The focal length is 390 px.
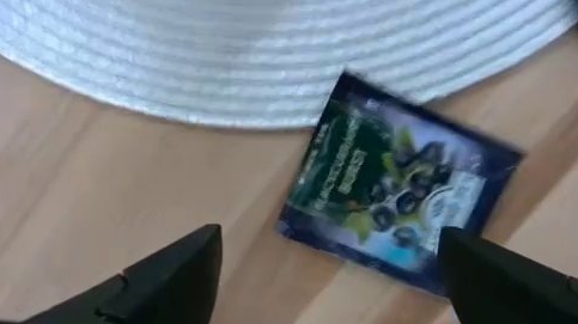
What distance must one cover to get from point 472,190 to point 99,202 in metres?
0.14

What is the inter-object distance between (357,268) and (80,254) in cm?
10.9

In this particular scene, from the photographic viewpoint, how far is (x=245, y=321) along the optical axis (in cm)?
15.3

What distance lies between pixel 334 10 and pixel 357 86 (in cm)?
2.8

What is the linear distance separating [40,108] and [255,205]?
0.09m

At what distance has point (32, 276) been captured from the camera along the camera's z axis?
6.07 inches

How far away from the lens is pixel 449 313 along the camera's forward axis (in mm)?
151

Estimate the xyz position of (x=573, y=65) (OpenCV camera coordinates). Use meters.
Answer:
(0.105, -0.036, 0.139)

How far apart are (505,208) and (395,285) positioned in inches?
2.05

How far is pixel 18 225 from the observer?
152mm

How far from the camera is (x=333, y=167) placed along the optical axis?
0.14 meters

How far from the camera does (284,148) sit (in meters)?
0.15

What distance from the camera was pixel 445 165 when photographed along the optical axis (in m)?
0.14

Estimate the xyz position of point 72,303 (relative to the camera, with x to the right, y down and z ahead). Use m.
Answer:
(-0.035, 0.023, 0.063)

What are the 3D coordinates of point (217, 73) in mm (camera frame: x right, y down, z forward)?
(-26, -32, 144)

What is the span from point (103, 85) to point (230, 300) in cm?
9.5

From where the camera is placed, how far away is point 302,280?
0.496ft

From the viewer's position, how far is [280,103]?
144 millimetres
